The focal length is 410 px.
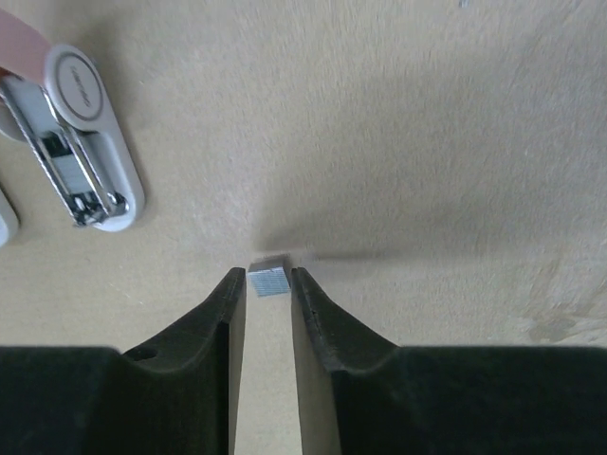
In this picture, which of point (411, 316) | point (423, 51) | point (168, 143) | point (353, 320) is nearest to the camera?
point (353, 320)

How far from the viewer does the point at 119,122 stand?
143 mm

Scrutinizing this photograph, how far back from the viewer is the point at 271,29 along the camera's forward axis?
0.408 ft

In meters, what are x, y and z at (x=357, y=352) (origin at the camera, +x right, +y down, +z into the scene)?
(0.010, 0.023, 0.076)

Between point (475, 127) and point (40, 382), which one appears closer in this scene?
point (40, 382)

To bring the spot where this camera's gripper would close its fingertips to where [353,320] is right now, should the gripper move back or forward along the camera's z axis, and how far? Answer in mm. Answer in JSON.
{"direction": "back", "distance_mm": 52}

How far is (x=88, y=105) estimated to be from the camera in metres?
0.128

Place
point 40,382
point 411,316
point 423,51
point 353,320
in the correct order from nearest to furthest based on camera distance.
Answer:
point 40,382, point 353,320, point 423,51, point 411,316

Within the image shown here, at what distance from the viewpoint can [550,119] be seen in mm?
129

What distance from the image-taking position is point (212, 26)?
126mm

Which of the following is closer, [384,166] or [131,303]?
[384,166]

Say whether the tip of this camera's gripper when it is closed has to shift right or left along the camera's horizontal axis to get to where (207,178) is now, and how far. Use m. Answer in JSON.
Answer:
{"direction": "left", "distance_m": 0.022}

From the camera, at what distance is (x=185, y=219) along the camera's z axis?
0.521ft

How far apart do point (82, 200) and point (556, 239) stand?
16.7 centimetres

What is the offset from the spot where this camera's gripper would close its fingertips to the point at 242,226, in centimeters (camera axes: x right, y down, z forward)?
(-1.1, -1.8, 0.9)

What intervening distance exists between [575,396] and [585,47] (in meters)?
0.120

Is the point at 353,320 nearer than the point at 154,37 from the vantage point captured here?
Yes

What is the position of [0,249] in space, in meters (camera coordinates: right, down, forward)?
(-0.139, 0.010, 0.177)

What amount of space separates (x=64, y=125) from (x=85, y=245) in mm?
64

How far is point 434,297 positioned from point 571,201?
0.056 m

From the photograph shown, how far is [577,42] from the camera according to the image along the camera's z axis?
0.119 m

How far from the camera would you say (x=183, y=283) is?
17.4 cm

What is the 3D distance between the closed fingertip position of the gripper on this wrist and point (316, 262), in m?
0.022

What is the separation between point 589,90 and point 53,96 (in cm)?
15.5

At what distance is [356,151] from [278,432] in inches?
6.13

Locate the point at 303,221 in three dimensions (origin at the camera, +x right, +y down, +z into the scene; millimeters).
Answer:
(0, -2, 154)

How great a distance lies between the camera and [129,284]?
7.02 inches
